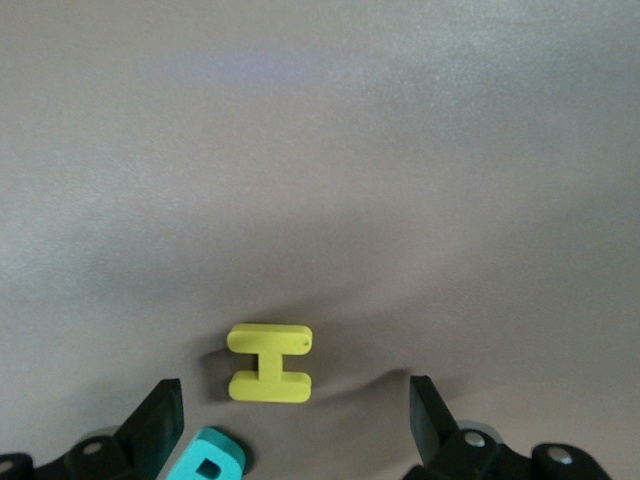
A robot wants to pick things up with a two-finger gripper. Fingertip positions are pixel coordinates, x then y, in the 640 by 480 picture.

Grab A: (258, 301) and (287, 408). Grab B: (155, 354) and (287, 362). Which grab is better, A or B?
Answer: A

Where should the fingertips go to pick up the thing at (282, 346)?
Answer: [[206, 356], [340, 359]]

